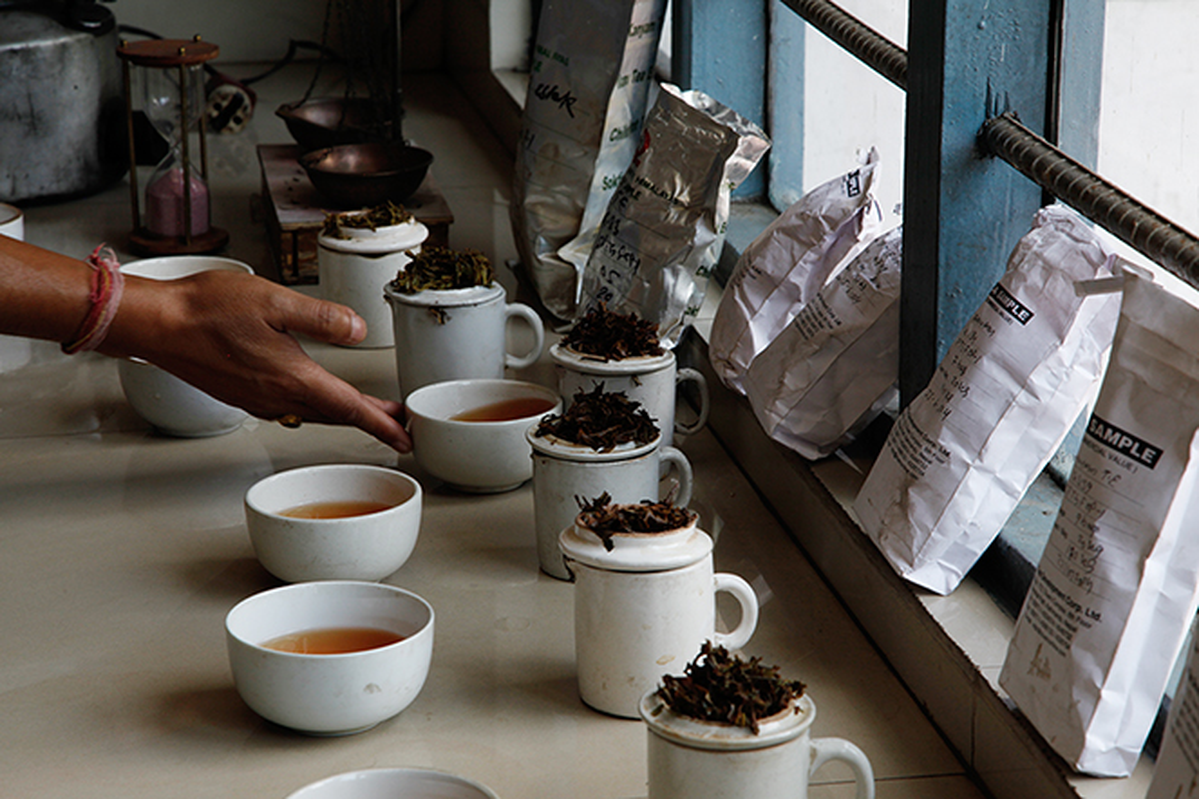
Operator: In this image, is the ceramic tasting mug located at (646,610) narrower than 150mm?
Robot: Yes
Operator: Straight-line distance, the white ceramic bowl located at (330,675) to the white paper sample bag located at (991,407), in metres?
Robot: Approx. 0.335m
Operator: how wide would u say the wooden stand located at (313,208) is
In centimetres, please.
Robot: Approx. 15.4cm
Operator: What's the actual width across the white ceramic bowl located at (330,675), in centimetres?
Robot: Approx. 9.3cm
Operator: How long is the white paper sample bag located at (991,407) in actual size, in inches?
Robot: Approx. 7.4in
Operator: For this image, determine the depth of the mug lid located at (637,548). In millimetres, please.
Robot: Approx. 978mm
